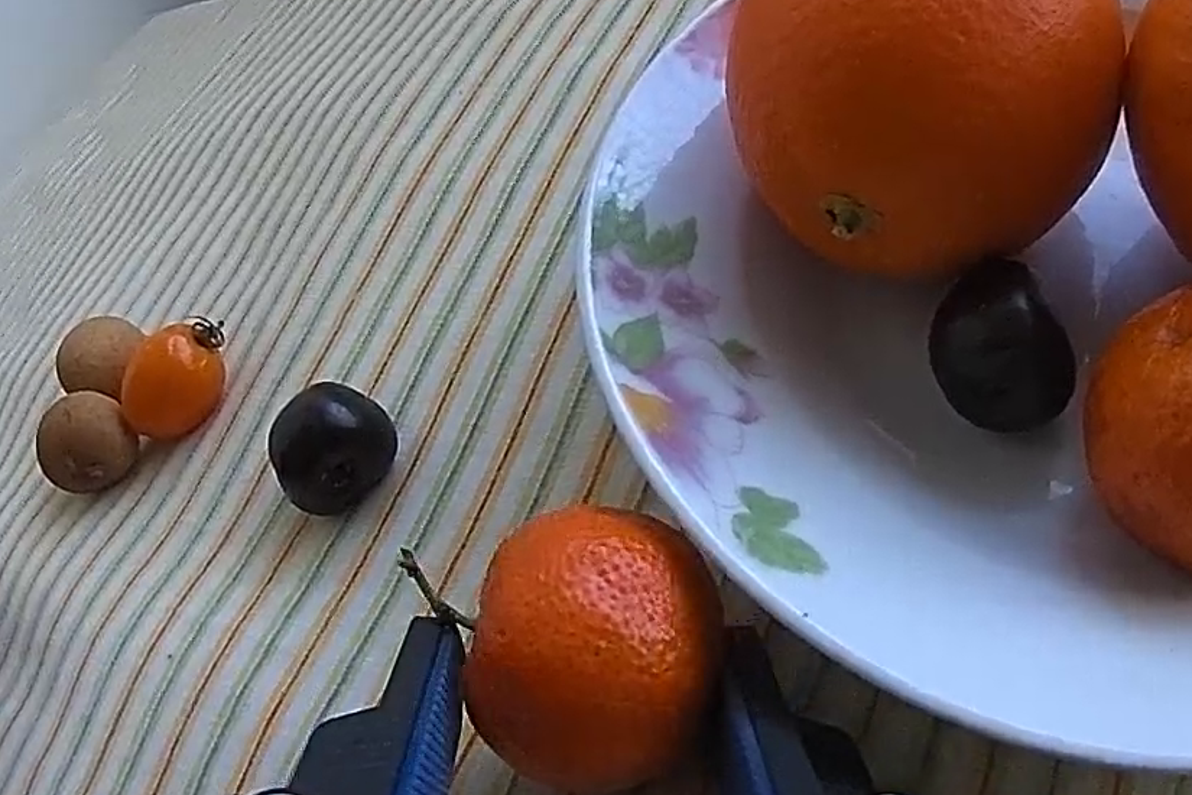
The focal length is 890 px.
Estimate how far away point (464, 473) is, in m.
0.166
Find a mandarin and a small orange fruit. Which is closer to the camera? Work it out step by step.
Mandarin: pixel (596, 646), depth ≈ 10.1 cm
Small orange fruit: pixel (172, 379), depth ≈ 19.5 cm
Compare the depths: 10.1 < 19.5
Answer: mandarin
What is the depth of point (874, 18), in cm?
10.6
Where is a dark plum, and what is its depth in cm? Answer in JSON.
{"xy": [1000, 350], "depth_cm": 11.6}
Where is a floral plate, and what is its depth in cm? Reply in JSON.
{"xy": [856, 552], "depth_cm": 10.6}
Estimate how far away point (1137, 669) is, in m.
0.084
